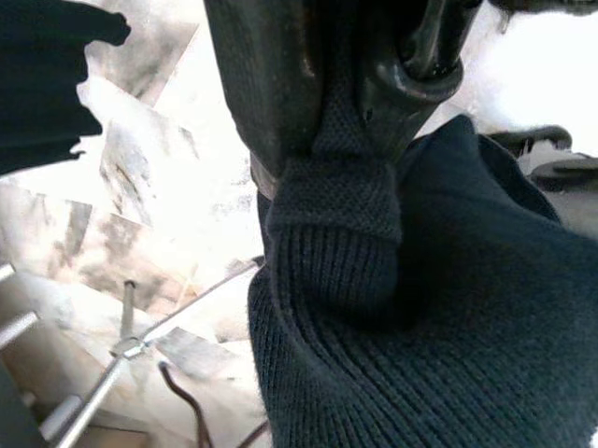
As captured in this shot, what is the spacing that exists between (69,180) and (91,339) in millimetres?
570

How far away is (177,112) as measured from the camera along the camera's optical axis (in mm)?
850

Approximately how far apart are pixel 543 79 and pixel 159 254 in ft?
3.182

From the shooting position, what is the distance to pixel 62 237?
1.098 meters

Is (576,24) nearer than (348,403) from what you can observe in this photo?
No

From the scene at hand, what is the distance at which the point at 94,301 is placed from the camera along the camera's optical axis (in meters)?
1.177

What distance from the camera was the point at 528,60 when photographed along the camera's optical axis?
26.05 inches

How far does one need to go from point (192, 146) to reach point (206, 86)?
0.142 m

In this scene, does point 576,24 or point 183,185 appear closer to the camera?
point 576,24

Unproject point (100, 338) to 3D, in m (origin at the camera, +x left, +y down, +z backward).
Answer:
(0.659, 0.354, -1.247)

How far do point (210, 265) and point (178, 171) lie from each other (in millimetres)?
266

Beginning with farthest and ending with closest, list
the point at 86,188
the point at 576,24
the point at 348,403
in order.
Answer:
the point at 86,188 > the point at 576,24 > the point at 348,403

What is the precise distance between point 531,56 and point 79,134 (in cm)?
87.5

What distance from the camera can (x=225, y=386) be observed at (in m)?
1.218

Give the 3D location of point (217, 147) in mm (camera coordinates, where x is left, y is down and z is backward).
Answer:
(185, -199, -864)

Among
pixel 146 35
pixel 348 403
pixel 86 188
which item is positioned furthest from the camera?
pixel 86 188

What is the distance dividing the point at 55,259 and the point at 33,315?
0.896ft

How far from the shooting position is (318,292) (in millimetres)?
60

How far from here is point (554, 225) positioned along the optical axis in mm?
80

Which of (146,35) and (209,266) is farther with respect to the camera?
(209,266)

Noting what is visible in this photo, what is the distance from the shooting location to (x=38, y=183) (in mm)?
1035

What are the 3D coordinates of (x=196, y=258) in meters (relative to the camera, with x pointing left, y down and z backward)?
(0.273, 0.069, -1.014)

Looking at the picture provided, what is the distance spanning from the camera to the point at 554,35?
2.100 feet
